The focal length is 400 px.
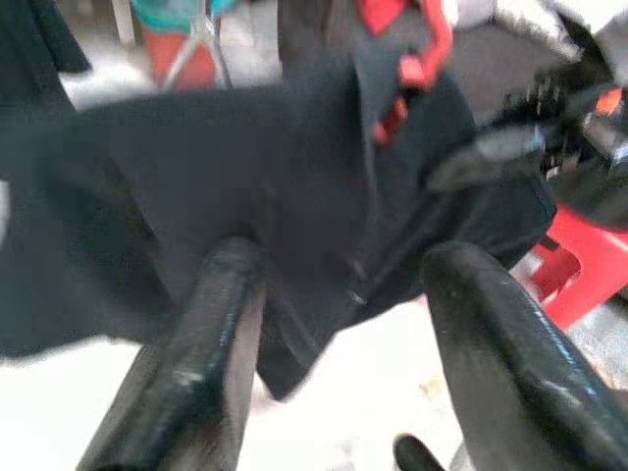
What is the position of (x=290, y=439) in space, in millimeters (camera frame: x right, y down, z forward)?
(-54, 398, 768)

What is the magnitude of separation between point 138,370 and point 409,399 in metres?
0.898

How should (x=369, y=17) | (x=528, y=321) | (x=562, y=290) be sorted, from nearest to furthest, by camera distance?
(x=528, y=321), (x=562, y=290), (x=369, y=17)

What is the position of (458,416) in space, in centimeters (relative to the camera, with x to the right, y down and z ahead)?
(2.8, 3.6, 7.8)

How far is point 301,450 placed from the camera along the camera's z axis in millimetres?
761

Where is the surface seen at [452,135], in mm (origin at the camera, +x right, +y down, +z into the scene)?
(79, -58, 232)

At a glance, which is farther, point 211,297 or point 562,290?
point 562,290

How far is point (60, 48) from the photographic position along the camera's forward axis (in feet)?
1.949

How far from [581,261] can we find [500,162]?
630 millimetres

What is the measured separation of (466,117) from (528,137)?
0.118ft

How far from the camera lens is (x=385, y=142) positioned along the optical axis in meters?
0.222

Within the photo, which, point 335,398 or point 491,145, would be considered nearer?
point 491,145

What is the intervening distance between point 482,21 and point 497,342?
3.799 feet

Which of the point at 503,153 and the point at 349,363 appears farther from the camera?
the point at 349,363

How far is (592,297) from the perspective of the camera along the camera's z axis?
740mm

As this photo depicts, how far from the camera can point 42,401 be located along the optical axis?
0.720 m

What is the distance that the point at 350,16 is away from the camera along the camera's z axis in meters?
1.076

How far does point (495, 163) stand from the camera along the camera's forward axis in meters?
0.224

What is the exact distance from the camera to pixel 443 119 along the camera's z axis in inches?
8.94

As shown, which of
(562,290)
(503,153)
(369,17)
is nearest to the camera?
(503,153)

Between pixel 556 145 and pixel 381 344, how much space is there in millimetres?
753

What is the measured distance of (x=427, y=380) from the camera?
0.894 metres

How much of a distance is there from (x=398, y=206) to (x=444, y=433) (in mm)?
755
